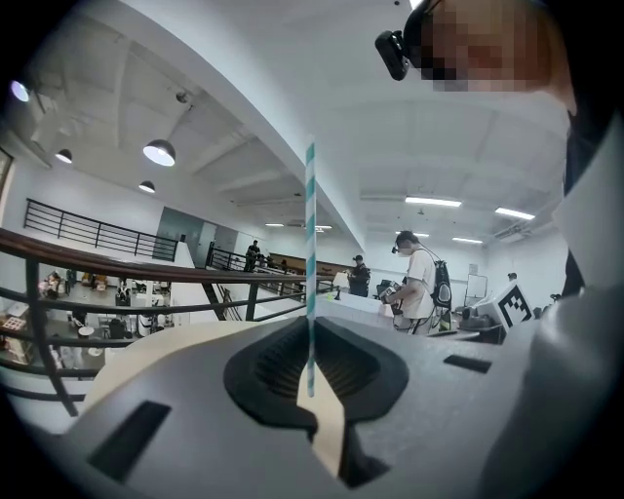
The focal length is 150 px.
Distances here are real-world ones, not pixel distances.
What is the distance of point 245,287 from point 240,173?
149.86 inches

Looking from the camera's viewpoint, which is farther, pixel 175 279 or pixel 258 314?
pixel 258 314

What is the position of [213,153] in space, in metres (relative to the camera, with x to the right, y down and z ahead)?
(-2.728, -2.615, 3.185)

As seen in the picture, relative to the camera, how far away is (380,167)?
3.029m

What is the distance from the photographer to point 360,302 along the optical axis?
6.074 ft

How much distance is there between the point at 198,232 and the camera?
5.217 metres

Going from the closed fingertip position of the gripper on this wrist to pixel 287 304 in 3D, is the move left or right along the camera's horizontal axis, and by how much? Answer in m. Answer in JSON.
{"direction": "left", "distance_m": 0.726}

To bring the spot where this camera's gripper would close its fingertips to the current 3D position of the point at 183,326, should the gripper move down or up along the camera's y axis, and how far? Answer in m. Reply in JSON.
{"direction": "down", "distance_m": 0.303}

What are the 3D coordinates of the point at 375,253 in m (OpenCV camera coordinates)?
(2.789, 0.248, 6.158)

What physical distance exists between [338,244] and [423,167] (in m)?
4.309

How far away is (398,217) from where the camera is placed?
510.6 cm

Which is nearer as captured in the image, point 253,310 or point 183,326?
point 183,326

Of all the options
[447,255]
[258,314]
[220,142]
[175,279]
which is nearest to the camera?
[175,279]

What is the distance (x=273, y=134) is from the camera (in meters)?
1.005

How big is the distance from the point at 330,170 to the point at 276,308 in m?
3.827

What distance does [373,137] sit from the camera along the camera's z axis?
7.496 feet

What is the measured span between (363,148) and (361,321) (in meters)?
3.128

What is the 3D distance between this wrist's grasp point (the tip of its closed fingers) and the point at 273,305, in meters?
4.510

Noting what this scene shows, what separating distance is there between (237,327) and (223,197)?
665.4 cm

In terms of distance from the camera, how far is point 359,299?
200.2 centimetres

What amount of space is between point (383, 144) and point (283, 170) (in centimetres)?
262.3

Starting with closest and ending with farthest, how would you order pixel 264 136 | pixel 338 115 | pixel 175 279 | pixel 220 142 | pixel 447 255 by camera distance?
pixel 175 279
pixel 264 136
pixel 338 115
pixel 220 142
pixel 447 255

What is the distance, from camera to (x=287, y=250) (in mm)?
6738

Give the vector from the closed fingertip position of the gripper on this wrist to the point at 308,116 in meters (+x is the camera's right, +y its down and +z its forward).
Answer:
(-0.049, -1.546, 1.225)

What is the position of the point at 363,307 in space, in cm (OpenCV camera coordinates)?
(60.8, 70.9, 163.7)

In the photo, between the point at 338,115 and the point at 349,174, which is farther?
the point at 349,174

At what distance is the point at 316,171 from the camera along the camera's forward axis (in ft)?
5.394
